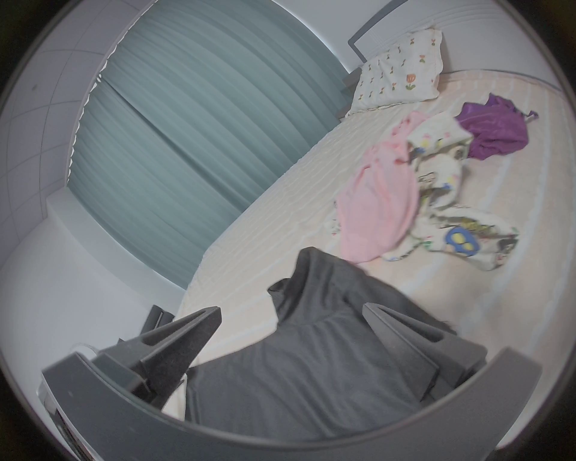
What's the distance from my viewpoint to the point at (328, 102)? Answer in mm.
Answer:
1120 millimetres.
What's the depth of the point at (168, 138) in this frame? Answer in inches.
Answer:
42.8 inches.
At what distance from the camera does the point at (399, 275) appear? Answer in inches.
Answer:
6.8 inches.
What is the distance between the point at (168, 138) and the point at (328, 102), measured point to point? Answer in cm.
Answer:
149.5 centimetres.
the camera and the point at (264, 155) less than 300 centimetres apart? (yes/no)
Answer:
Yes.
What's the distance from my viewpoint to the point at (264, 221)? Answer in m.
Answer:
0.688 metres.
